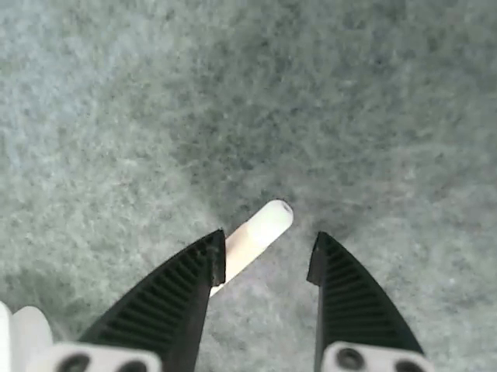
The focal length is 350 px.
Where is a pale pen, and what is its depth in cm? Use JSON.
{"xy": [253, 236], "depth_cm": 12.3}
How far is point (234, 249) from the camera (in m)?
0.126
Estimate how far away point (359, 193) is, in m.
0.118
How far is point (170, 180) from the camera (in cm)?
13.2
